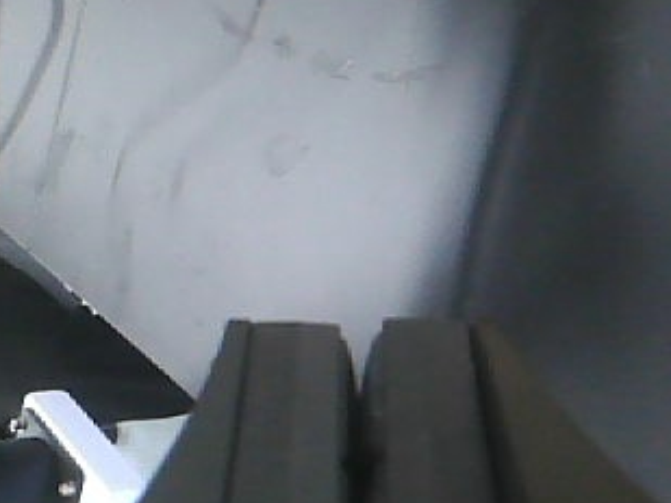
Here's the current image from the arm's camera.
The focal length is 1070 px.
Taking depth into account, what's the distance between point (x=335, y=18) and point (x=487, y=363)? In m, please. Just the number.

0.345

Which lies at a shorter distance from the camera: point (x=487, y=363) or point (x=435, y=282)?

point (x=487, y=363)

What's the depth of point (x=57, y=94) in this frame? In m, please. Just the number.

0.619

